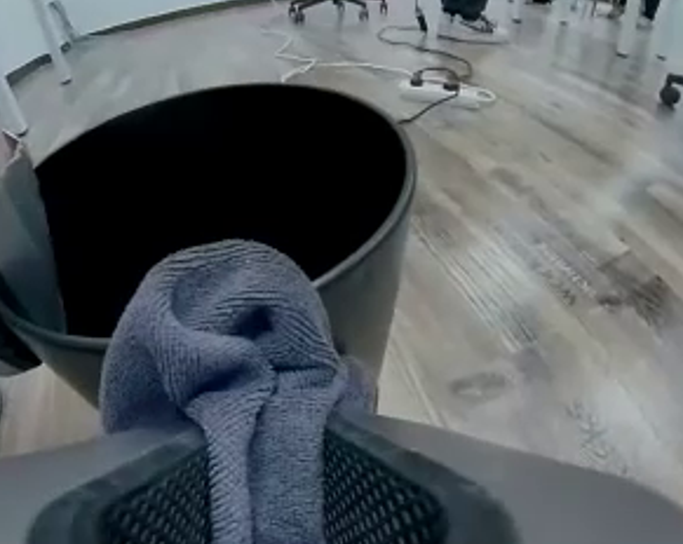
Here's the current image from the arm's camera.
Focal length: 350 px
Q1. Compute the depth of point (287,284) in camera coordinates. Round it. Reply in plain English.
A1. 10 centimeters from the camera.

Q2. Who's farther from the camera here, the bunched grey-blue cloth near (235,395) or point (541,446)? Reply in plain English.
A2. Point (541,446) is the farther one.

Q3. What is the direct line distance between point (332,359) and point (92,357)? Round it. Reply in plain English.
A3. About 8 centimeters.

